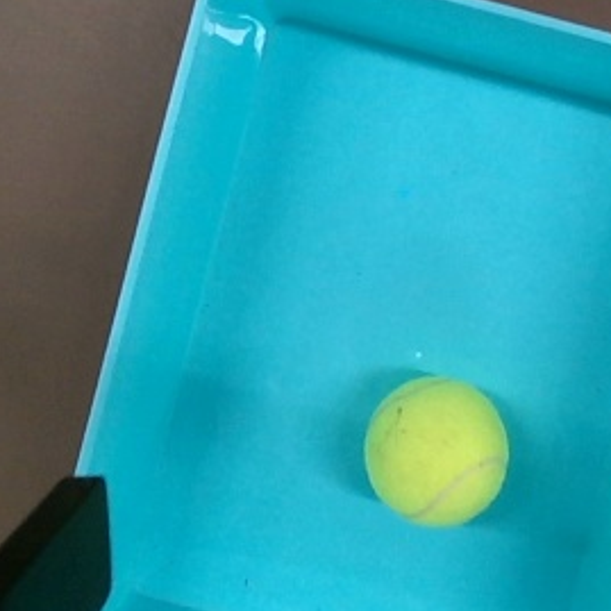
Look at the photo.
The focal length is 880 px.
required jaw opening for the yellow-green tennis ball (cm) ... 6
